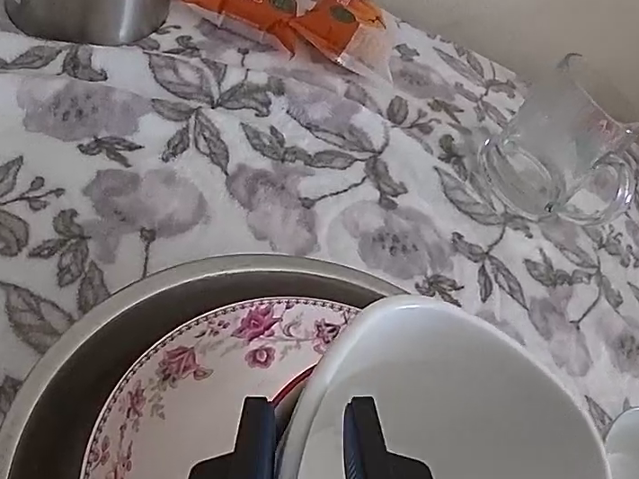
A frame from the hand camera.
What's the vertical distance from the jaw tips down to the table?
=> 118 mm
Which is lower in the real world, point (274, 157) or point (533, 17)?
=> point (274, 157)
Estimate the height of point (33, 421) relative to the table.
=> 57 mm
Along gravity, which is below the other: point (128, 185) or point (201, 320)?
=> point (128, 185)
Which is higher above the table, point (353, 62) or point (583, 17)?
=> point (583, 17)
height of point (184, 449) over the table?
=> 30 mm
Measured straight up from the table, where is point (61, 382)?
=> 55 mm
